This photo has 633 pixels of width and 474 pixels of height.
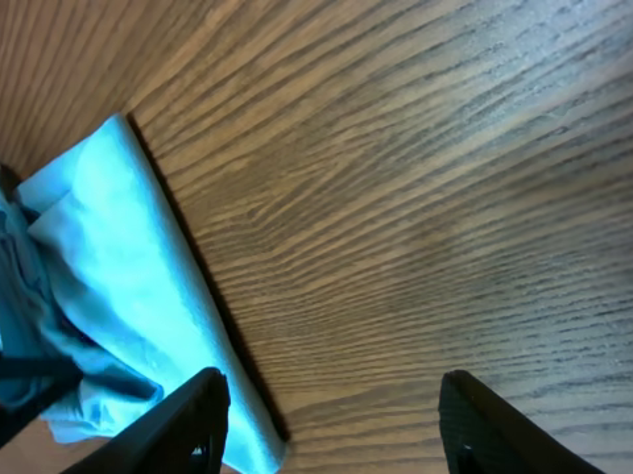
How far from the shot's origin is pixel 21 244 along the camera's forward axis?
11.16 inches

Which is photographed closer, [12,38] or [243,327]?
[243,327]

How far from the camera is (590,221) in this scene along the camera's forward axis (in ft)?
0.375

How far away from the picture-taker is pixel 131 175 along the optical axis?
0.675ft

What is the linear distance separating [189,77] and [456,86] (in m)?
0.113

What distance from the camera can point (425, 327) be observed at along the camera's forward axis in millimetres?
157

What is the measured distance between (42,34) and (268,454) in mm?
251

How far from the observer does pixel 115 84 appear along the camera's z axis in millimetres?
210

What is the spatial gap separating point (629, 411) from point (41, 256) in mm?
326

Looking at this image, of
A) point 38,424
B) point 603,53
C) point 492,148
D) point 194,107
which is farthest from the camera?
point 38,424

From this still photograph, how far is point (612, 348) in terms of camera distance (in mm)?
122

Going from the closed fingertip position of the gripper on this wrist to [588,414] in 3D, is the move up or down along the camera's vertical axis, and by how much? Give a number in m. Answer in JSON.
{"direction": "down", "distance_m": 0.023}

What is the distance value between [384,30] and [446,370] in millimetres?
120

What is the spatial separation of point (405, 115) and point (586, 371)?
3.86 inches

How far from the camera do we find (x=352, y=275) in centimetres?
16.8

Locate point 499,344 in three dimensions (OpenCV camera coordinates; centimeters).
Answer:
(6.2, 3.6, 14.2)

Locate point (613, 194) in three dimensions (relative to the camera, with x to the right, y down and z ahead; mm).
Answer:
(78, -11, 109)

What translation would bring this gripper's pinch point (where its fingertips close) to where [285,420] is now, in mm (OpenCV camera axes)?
(-20, 63, 133)

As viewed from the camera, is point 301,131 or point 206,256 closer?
point 301,131

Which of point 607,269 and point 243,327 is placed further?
point 243,327

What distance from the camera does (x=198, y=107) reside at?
0.602ft

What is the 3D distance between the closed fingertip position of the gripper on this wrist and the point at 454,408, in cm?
2.6

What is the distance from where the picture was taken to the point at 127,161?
8.05 inches

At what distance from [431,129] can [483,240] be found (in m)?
0.038

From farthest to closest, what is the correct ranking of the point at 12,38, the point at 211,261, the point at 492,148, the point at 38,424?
the point at 38,424
the point at 12,38
the point at 211,261
the point at 492,148

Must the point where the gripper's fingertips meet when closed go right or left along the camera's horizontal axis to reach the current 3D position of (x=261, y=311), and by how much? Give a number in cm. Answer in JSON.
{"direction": "left", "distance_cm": 3.0}

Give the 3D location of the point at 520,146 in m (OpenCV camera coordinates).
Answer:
(0.057, -0.025, 0.118)
